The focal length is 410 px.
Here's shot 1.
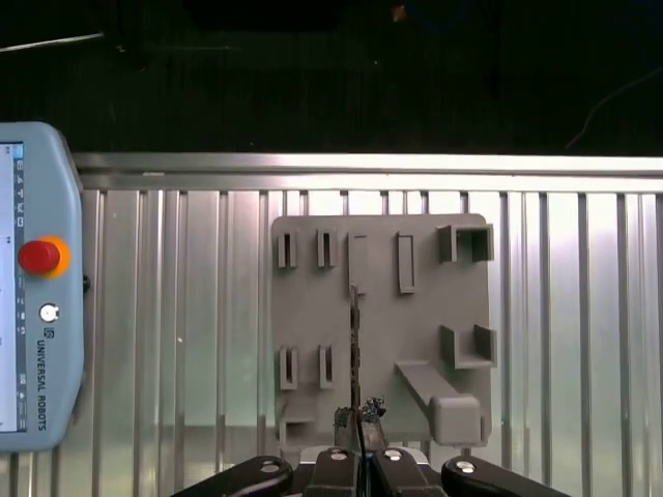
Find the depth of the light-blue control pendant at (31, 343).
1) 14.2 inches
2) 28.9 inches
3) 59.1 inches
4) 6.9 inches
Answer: 1
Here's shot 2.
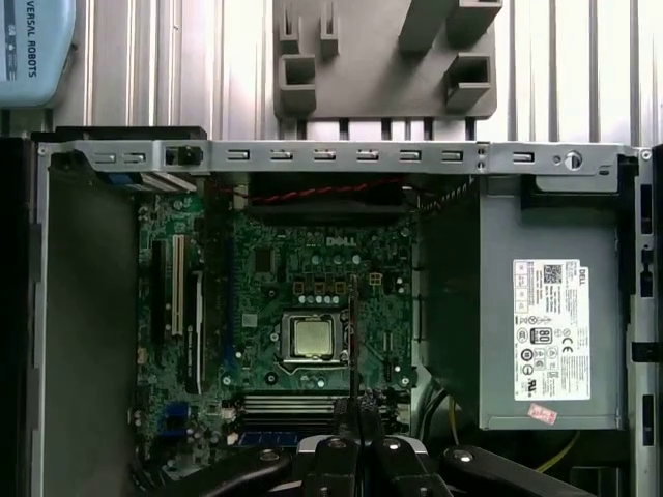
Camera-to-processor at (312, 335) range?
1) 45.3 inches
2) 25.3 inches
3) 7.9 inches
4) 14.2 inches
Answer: 4
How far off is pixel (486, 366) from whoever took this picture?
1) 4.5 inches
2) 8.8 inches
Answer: 2
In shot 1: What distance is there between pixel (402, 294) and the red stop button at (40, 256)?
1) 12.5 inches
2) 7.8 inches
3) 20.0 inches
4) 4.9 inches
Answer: 1
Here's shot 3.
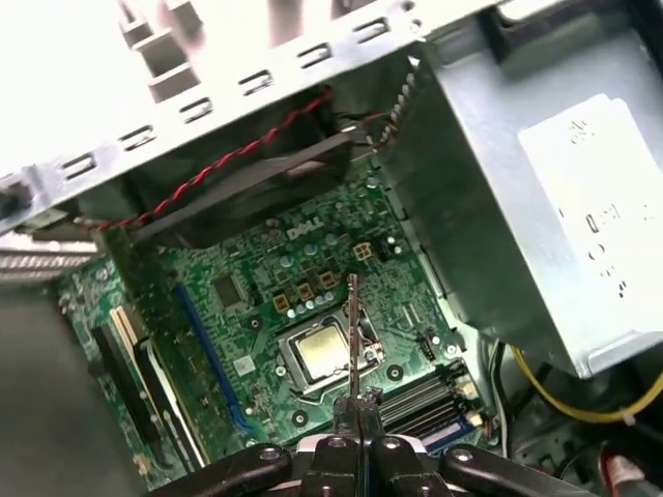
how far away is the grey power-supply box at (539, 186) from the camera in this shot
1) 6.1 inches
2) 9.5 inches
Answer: 1
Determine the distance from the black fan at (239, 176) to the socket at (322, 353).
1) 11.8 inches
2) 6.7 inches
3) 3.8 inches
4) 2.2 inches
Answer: 2
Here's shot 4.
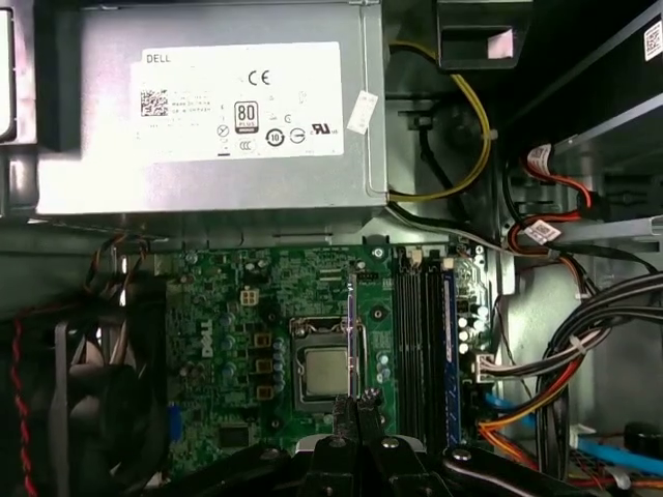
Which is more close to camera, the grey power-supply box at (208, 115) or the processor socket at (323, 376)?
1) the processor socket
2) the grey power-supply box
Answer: 2
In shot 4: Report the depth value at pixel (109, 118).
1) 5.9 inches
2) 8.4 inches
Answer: 1
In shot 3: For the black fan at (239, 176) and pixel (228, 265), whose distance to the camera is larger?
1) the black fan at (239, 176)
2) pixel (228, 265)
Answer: 2
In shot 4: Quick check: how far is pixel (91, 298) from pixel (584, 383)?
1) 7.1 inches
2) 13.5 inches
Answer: 2
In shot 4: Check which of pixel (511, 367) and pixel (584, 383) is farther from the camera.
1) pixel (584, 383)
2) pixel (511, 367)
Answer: 1
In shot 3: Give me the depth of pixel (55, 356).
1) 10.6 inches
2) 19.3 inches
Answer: 1
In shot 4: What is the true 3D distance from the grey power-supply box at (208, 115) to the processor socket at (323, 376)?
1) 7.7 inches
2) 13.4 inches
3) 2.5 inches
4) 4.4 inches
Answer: 1
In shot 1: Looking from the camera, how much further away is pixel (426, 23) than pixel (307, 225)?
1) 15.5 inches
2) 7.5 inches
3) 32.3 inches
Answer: 3
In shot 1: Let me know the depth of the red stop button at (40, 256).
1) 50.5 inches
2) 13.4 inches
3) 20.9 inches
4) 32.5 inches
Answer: 2
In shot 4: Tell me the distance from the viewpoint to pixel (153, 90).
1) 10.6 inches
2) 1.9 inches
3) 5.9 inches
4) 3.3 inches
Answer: 3
